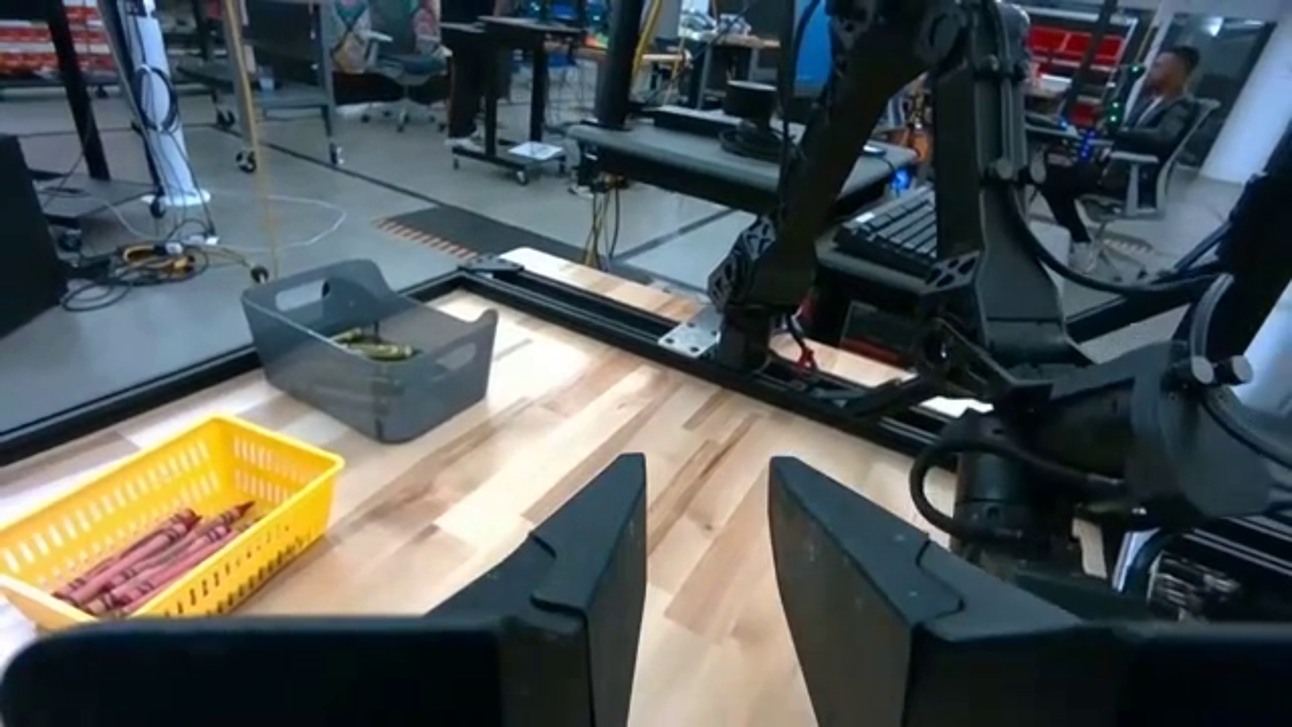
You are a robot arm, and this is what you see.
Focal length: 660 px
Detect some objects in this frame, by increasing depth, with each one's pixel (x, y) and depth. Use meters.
yellow plastic basket: [221, 463], 0.453 m
gray plastic basket: [293, 320], 0.609 m
black office chair: [1103, 211], 3.686 m
black rolling cart: [495, 33], 4.085 m
black office chair: [410, 59], 4.890 m

